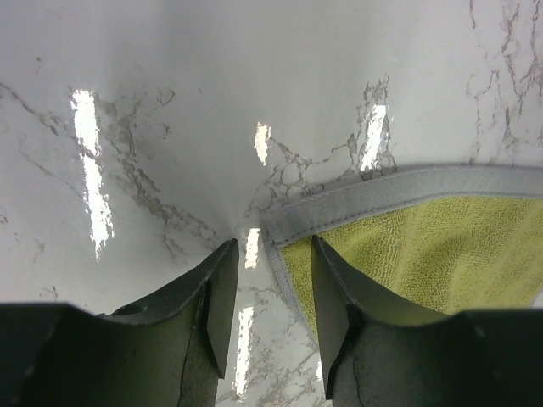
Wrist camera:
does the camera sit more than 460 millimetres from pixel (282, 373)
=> no
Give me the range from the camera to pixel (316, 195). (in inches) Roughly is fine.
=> 6 inches
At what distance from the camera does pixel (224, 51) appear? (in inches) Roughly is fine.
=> 5 inches
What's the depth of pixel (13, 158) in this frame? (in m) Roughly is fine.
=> 0.11 metres
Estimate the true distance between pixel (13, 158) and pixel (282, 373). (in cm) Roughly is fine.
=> 18 centimetres
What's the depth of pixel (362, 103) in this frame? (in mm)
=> 142 millimetres
